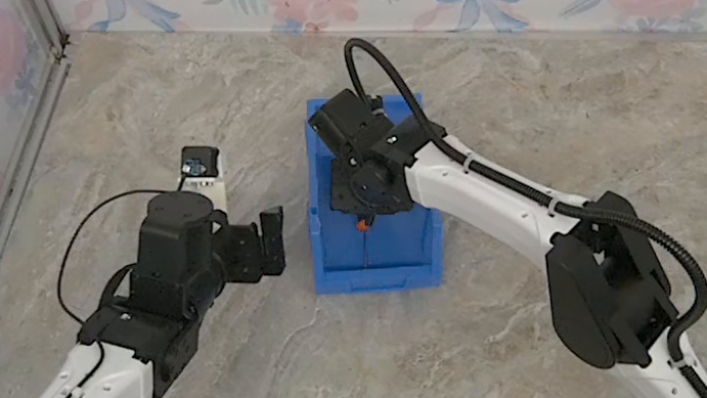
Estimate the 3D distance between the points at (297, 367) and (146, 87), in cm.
50.4
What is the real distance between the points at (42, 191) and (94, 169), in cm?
7.4
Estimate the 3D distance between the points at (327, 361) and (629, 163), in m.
0.503
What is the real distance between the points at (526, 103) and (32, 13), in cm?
77.1
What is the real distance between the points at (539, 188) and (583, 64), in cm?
56.4
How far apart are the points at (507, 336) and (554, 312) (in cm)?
27.8
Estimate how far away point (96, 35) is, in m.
1.237
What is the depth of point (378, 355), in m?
0.904
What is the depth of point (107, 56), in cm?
120.9
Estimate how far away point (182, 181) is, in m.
0.727
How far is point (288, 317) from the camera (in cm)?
93.3
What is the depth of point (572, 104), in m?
1.144
